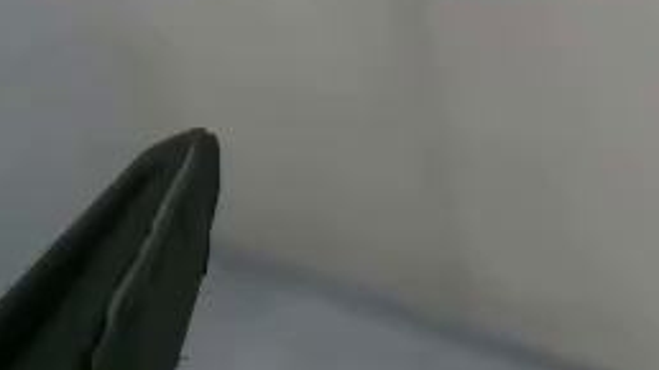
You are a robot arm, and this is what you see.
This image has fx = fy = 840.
### I'd like the distance from the camera to pixel 282,333. (Unit: millimeters) Answer in JSON.
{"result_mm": 1067}

### I'd like the distance from the camera to pixel 312,225. (Unit: millimeters) Answer in JSON.
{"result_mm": 1072}

### I'd like the distance from the camera to pixel 448,223. (Unit: millimeters) Answer in JSON.
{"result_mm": 924}

